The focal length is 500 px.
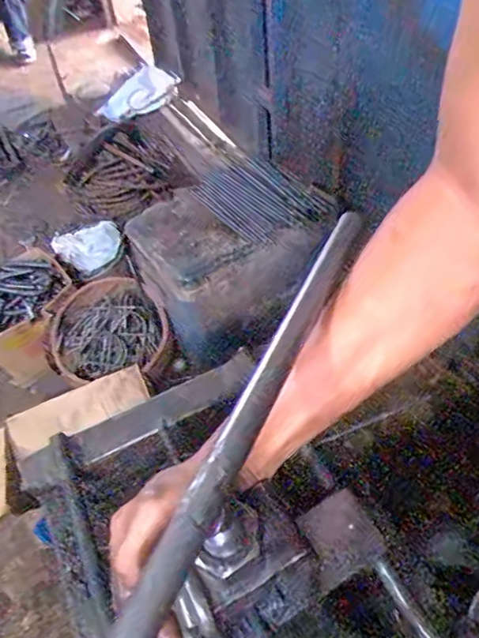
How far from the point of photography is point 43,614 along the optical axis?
104.1 cm

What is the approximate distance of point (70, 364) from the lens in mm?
1272

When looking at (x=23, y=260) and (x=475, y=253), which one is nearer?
(x=475, y=253)

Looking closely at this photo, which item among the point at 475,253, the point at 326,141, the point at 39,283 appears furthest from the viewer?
the point at 39,283

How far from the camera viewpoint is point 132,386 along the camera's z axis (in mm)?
1239

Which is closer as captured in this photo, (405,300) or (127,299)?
(405,300)

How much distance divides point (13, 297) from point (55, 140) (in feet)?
4.279

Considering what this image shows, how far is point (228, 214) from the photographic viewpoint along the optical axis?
1.194 metres

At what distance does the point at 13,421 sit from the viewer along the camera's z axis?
3.727 ft

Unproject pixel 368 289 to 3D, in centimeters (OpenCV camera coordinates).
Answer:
(8.4, -1.9, 32.5)

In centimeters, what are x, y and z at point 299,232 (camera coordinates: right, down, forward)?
(14.8, -21.4, 124.7)

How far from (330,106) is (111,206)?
0.803 m

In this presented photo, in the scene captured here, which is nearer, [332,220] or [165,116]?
[332,220]

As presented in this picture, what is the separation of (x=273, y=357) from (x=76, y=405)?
39.02 inches

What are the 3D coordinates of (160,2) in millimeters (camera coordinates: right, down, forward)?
(-269, -1082, 1721)

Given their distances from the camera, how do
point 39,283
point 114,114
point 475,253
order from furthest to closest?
point 114,114 → point 39,283 → point 475,253

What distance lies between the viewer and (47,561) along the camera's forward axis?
1.100 metres

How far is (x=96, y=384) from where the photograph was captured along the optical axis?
1.196 m

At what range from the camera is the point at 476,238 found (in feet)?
1.013

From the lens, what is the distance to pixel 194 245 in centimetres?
117.4

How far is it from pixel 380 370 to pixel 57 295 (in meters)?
1.202

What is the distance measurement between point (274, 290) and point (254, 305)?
0.226 feet

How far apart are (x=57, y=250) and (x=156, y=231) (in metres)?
0.434
